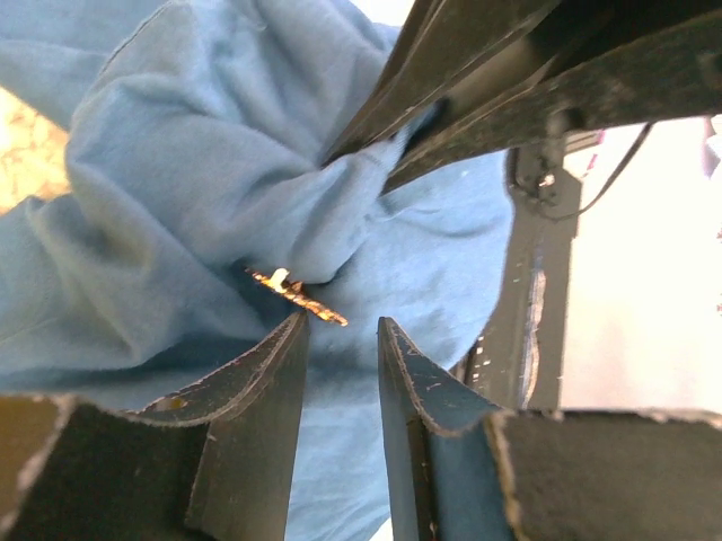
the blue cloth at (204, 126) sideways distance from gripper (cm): 4.7 to the left
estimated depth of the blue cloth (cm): 14.9
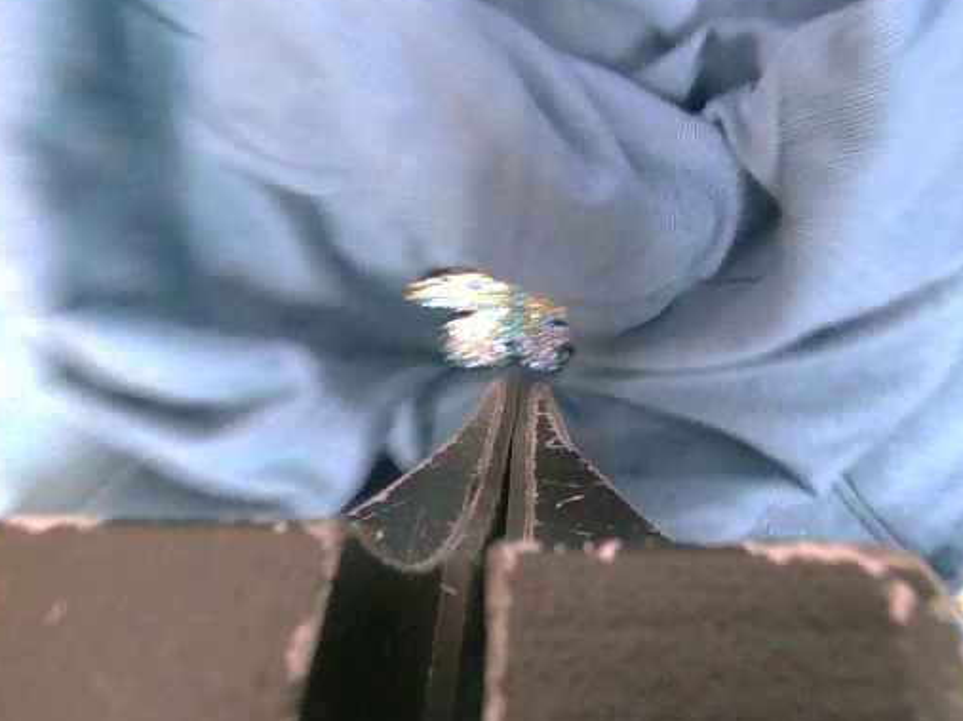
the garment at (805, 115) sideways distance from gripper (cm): 4.7 to the right
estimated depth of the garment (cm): 12.2
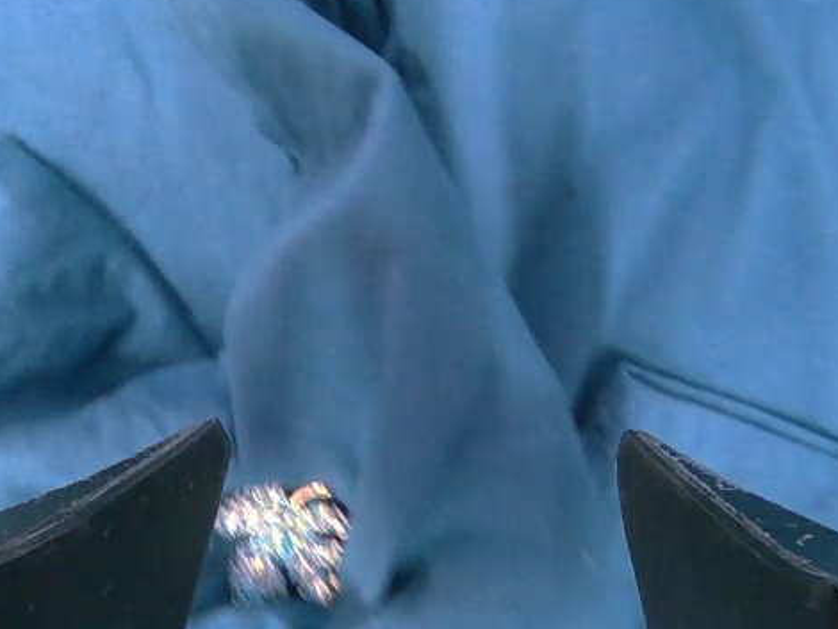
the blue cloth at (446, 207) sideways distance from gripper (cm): 0.5 to the right
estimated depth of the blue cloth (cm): 14.5
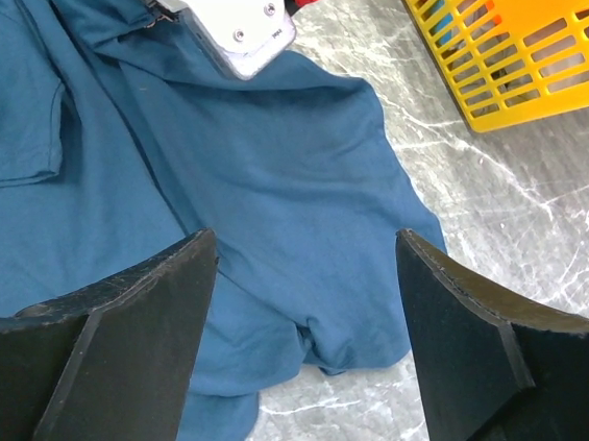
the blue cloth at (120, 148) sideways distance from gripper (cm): 14.8 to the left
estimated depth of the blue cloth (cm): 31.1
